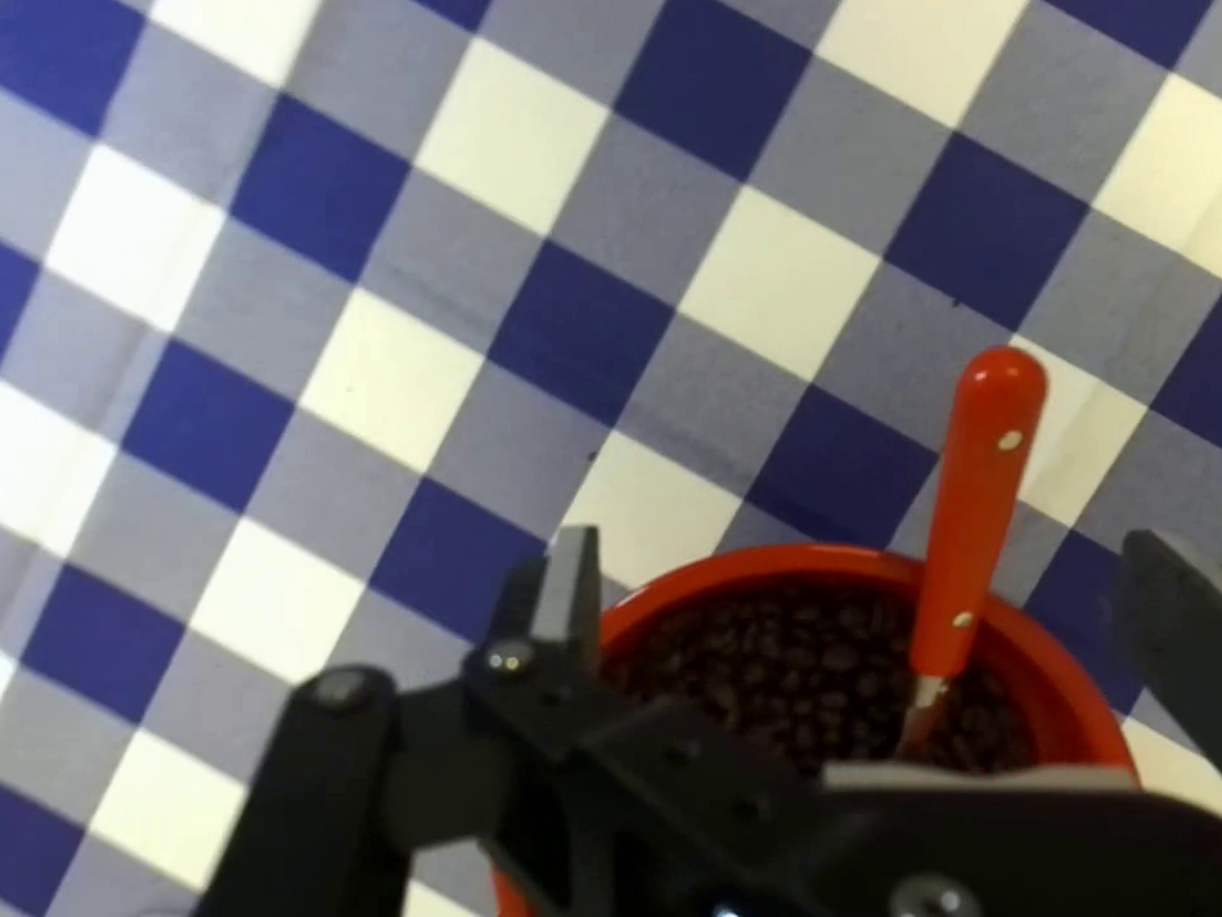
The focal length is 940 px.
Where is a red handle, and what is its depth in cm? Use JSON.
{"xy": [1003, 378], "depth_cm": 17.5}
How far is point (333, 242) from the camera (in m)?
0.288
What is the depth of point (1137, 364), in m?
0.276
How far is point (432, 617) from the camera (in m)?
0.303
